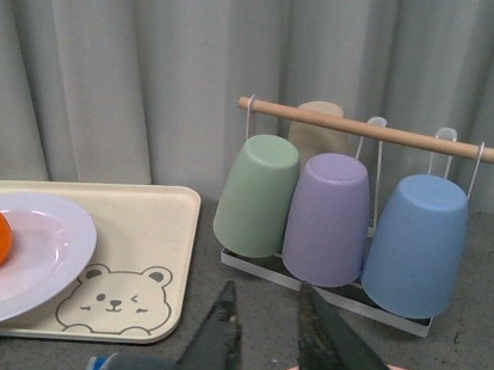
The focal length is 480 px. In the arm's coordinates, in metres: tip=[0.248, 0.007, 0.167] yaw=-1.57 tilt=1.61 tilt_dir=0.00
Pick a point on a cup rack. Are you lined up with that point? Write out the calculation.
Cup rack: pixel (350, 296)
Spot straight below the gripper: below the image
Error right in the image ≈ 0.119 m
Error up in the image ≈ 0.296 m
Image right, in the arm's axes = (cos(yaw), sin(yaw)) = (cos(-1.57), sin(-1.57)) = (0.001, -1.000)
Image up, in the arm's axes = (-sin(yaw), cos(yaw)) = (1.000, 0.001)
Move = error right · image right + error up · image up = 0.119 · (0.001, -1.000) + 0.296 · (1.000, 0.001) = (0.296, -0.119) m
Goal = tip + move = (0.248, 0.007) + (0.296, -0.119) = (0.544, -0.112) m
Distance to move = √(0.296² + (-0.119)²) = 0.319 m
Lined up (within 0.02 m)? 0.319 ≥ 0.02, so no
